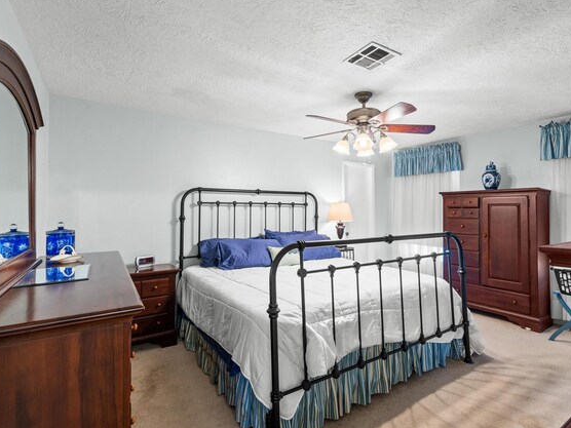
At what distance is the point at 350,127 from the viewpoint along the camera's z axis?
12.6 feet

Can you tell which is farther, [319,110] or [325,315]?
[319,110]

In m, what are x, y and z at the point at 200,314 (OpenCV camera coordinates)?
(-0.69, 0.83, 2.68)

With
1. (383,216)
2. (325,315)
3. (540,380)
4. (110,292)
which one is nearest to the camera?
(110,292)

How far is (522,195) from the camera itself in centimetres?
352

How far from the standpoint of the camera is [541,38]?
1973 mm

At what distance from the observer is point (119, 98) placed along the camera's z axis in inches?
126

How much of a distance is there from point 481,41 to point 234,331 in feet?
7.99

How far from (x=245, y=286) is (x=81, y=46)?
2.06 meters

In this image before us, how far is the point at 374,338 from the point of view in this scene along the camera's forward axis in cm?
216

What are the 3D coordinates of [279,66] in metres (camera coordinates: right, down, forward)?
(-0.04, -1.12, 2.43)

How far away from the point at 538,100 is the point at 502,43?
146 cm

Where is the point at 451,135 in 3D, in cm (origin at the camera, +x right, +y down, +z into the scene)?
(237, -112, 450)

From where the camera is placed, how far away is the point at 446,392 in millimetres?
2225

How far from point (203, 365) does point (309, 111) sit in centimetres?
265

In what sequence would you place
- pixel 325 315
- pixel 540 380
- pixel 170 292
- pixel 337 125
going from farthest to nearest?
1. pixel 337 125
2. pixel 170 292
3. pixel 540 380
4. pixel 325 315

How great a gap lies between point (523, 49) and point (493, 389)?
237 centimetres

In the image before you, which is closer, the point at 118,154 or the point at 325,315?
the point at 325,315

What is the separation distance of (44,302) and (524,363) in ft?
10.9

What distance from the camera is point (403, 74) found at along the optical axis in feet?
8.25

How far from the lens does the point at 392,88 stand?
2811 millimetres

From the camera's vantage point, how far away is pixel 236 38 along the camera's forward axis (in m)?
2.06

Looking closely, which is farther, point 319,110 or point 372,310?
point 319,110
